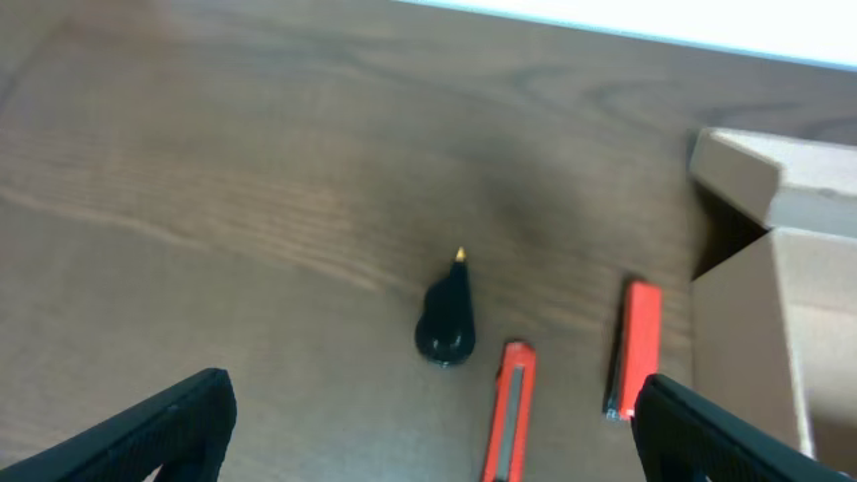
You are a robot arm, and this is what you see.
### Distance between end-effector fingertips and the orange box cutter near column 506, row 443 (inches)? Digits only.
9.6

